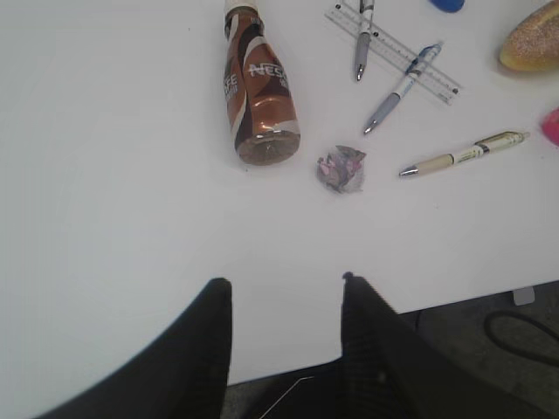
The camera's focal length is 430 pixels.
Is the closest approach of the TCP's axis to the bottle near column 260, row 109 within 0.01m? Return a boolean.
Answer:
False
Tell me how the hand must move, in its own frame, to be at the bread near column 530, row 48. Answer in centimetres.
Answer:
24.3cm right / 5.4cm up / 35.2cm forward
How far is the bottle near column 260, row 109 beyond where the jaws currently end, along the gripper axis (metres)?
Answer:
0.246m
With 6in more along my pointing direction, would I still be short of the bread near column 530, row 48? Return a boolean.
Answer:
True
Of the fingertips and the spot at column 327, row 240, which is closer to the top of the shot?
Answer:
The spot at column 327, row 240
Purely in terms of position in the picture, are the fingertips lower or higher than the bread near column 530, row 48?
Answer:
Lower
